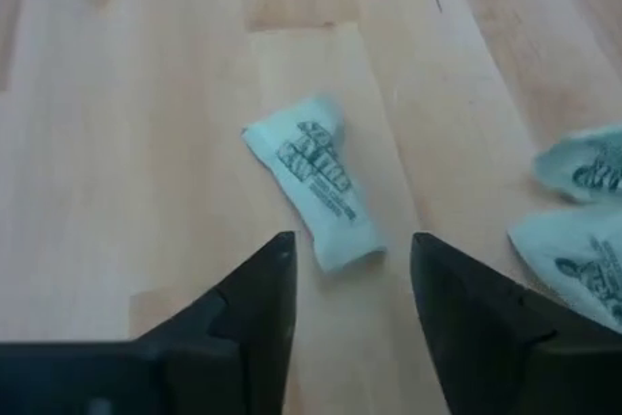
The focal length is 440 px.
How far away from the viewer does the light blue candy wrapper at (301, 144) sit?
The distance between the lens and the light blue candy wrapper at (301, 144) is 13.8 cm.
